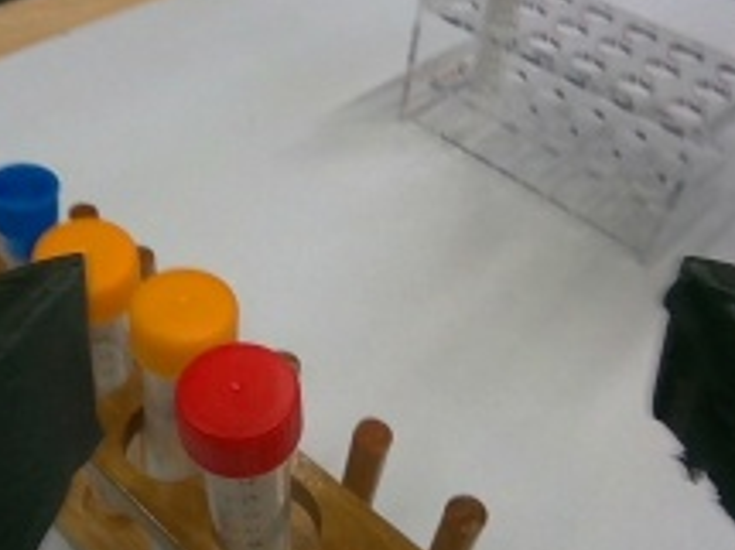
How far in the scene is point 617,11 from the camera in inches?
15.19

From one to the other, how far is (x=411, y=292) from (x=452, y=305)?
18 mm

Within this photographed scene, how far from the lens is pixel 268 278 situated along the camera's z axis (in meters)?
0.321

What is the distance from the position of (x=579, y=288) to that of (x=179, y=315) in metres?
0.239

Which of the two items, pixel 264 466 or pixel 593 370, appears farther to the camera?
pixel 593 370

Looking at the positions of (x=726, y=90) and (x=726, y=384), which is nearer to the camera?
(x=726, y=384)

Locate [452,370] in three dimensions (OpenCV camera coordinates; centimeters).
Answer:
(3.3, 3.8, 29.7)

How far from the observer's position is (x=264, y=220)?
1.137ft

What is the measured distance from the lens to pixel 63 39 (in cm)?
44.3

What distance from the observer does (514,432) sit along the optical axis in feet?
0.918

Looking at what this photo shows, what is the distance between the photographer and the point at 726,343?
80 millimetres

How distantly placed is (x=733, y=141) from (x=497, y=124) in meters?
0.105

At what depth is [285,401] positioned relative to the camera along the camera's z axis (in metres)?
0.123

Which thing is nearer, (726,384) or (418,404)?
(726,384)

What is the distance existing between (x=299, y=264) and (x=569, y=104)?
14.2 centimetres

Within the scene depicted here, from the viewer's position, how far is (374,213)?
0.359 meters

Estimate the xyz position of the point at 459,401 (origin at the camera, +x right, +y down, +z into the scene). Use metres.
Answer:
(0.035, 0.048, 0.287)

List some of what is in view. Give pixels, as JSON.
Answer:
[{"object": "red-capped clear tube", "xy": [244, 442]}]
